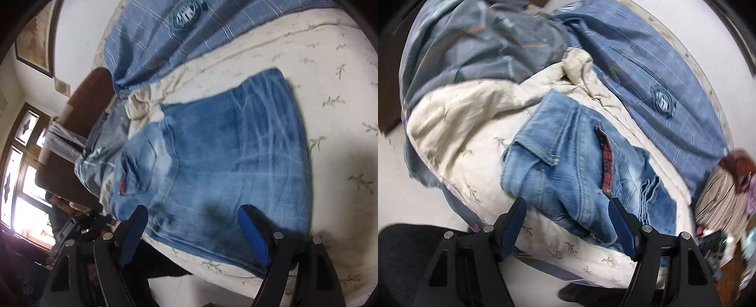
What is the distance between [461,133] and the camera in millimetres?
123

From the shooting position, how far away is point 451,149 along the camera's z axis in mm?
119

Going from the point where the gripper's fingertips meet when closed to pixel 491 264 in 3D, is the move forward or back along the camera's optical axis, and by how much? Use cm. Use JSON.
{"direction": "back", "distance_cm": 8.4}

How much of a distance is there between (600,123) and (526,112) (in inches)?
4.71

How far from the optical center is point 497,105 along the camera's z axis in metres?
0.160

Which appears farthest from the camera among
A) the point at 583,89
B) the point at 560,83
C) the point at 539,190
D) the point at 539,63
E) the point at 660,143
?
the point at 660,143

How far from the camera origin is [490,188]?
140 millimetres

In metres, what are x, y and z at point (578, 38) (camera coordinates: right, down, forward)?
(0.043, -0.451, 0.388)

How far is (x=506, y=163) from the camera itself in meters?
0.124

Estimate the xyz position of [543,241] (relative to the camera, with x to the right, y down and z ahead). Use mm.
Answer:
(-27, 92, 149)

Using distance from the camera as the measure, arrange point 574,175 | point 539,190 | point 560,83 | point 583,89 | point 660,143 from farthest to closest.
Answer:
1. point 660,143
2. point 583,89
3. point 560,83
4. point 574,175
5. point 539,190

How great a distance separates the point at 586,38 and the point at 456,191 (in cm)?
56.6

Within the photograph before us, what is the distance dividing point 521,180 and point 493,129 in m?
0.094

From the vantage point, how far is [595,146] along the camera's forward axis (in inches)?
7.68

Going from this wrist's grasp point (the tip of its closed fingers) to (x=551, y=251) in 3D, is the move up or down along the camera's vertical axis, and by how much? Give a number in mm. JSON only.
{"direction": "down", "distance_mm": 73}

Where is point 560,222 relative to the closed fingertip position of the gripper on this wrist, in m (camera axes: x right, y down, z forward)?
(-0.007, 0.037, 0.031)

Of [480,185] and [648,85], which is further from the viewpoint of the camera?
[648,85]

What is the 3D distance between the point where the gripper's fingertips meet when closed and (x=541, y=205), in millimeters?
23

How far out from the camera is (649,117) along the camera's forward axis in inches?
18.92

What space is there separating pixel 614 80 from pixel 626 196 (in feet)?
1.436

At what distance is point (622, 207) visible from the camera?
0.098 m

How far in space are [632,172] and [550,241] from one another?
0.652 feet

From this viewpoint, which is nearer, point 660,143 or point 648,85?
point 648,85

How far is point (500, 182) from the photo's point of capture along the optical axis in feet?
0.485

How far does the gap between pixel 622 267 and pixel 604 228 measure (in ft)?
0.412

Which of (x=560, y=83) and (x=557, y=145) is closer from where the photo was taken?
(x=557, y=145)

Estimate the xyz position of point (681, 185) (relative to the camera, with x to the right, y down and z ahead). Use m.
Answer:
(0.500, 0.102, 0.479)
